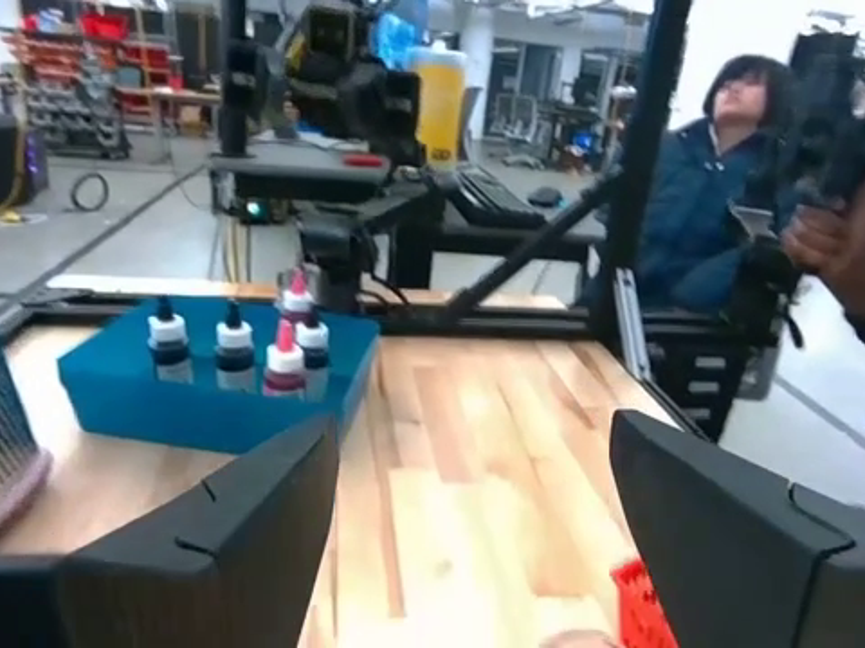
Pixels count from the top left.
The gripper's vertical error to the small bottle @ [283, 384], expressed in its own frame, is 14.9 cm down.
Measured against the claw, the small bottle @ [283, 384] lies left.
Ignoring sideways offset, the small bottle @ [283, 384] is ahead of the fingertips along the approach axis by 33.6 cm.
